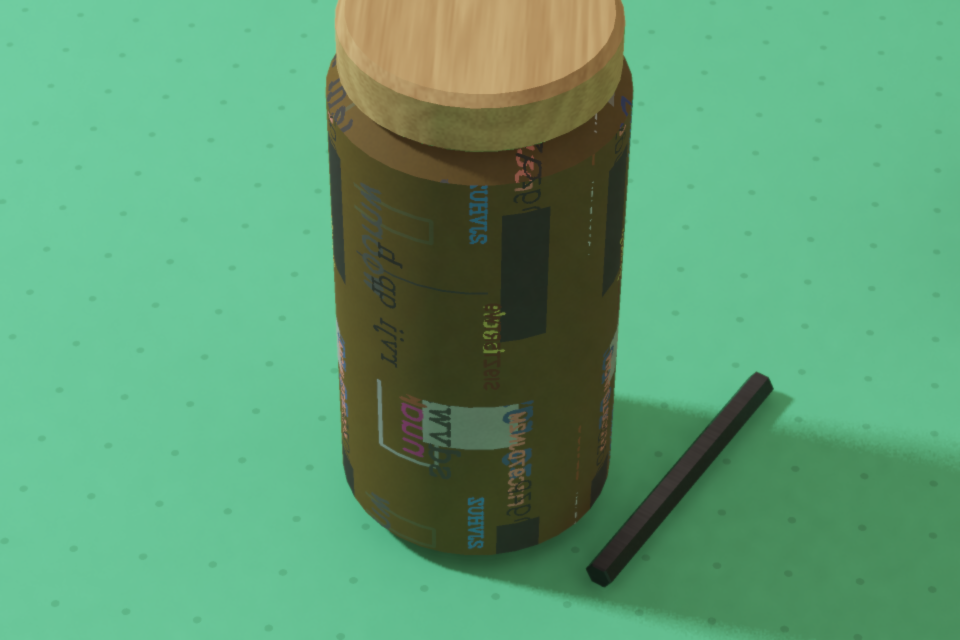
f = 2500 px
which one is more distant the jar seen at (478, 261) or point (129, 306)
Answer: point (129, 306)
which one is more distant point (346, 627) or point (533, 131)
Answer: point (346, 627)
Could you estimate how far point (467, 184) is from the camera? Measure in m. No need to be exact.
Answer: 0.51
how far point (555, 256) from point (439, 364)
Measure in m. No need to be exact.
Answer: 0.04
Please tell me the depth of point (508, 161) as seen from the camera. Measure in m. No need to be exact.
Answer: 0.51
